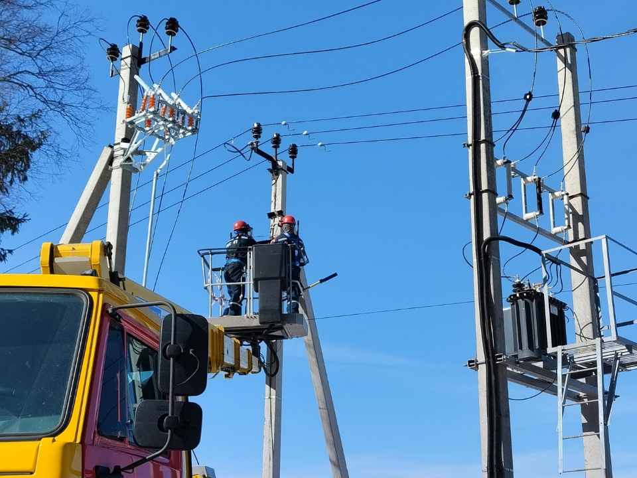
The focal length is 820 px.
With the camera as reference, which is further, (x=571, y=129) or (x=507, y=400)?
(x=571, y=129)

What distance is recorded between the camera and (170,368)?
385 cm

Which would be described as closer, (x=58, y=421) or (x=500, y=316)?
(x=58, y=421)

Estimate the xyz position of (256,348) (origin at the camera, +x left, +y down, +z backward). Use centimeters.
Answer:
(96, 170, -1269)

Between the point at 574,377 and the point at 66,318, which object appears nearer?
the point at 66,318

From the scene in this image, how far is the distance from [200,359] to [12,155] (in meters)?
9.87

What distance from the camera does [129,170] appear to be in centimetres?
1100

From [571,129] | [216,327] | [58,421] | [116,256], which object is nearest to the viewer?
[58,421]

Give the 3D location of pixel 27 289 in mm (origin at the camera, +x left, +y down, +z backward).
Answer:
(1556, 272, -4363)

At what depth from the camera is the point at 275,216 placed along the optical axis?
14414 millimetres

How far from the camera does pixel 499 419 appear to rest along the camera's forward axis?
880cm

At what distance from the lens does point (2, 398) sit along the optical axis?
12.9ft

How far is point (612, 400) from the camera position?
10.4 meters

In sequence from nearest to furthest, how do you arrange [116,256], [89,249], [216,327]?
1. [89,249]
2. [216,327]
3. [116,256]

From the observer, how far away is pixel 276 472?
12.7 meters

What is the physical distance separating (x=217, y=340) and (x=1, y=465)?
4.41 meters

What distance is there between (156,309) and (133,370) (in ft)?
2.88

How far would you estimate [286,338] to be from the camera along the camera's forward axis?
1287cm

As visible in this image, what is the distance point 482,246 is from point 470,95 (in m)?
2.05

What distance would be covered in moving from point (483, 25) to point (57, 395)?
8.00 m

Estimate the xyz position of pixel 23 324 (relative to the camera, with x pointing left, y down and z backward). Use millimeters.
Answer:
(1530, 446, -4230)

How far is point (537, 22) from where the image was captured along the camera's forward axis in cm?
1249

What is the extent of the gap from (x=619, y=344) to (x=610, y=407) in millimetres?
797
